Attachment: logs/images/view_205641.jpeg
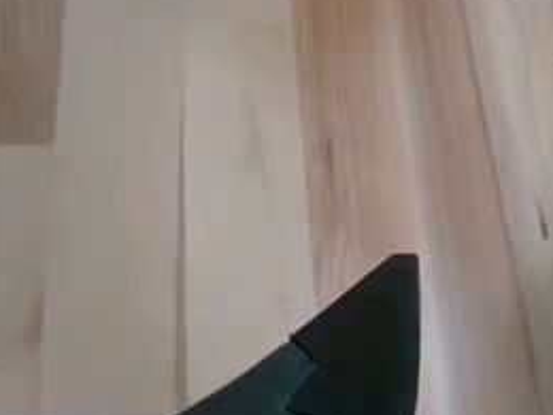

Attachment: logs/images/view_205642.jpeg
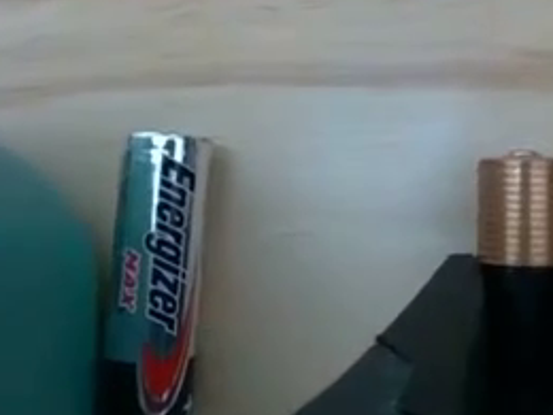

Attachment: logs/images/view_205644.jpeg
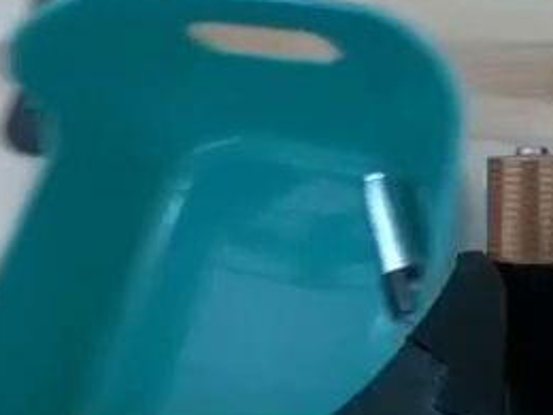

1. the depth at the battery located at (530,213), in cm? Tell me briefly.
I'd estimate 9.3 centimeters.
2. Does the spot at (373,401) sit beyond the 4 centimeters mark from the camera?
Yes.
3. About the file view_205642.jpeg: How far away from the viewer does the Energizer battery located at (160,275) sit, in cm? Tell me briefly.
That's 11.4 centimeters.
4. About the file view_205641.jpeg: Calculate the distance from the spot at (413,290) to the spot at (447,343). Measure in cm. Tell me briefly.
Best guess: 16.1 centimeters.
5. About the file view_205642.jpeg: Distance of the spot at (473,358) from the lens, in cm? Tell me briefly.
Estimated at 7.5 centimeters.
